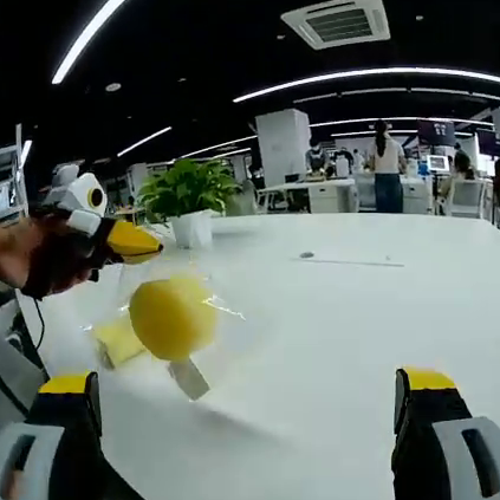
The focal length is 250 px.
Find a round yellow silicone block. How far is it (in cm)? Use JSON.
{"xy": [173, 319], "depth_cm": 17.5}
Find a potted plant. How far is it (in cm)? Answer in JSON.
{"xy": [183, 195], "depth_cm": 77.2}
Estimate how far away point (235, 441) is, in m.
0.194
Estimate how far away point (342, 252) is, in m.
0.619
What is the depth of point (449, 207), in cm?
185.7
